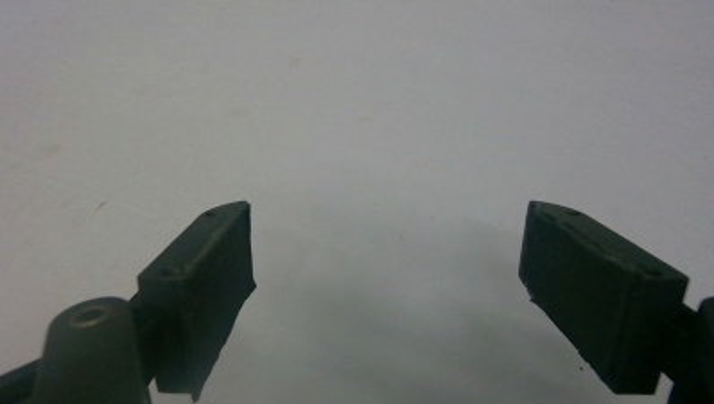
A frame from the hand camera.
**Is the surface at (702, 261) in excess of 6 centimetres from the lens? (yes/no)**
yes

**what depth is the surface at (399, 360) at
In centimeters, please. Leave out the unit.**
12.5

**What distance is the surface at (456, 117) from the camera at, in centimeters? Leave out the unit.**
18.4

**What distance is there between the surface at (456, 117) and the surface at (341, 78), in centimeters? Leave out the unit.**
6.4

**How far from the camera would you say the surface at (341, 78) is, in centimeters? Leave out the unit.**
20.5

